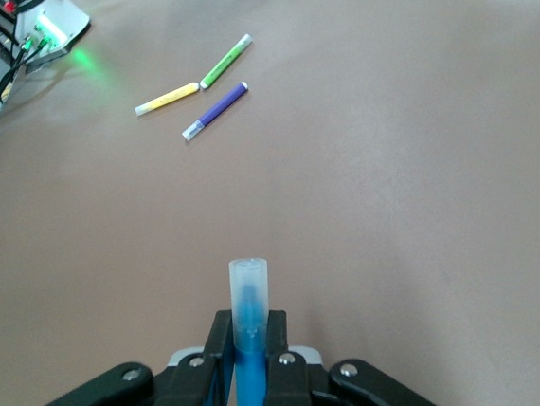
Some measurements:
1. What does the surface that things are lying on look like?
It is a plain, smooth, brownish-grey flat surface.
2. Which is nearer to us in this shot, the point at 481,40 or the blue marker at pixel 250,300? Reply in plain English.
The blue marker at pixel 250,300 is closest.
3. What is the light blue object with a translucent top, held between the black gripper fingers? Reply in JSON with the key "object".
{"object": "marker"}
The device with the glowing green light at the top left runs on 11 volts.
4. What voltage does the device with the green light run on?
It runs on 11 volts.
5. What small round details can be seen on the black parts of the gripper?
The black parts are dotted with shiny silver screw heads.
